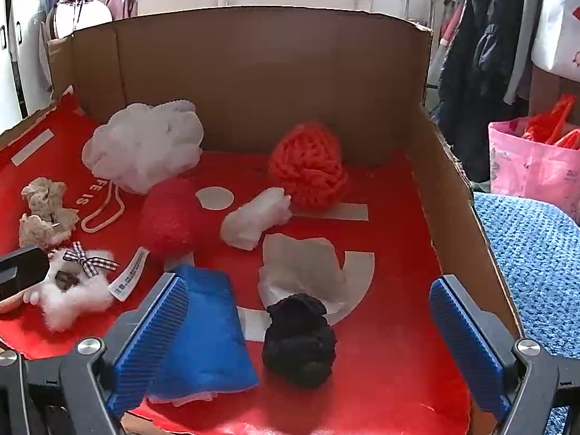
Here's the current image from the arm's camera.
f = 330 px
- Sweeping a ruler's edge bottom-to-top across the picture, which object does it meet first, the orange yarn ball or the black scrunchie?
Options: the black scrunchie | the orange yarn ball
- the black scrunchie
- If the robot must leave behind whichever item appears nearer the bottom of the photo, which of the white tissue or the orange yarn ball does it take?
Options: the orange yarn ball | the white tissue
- the orange yarn ball
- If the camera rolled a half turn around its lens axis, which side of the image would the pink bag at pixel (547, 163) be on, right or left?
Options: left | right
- left
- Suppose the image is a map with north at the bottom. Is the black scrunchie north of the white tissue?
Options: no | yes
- yes
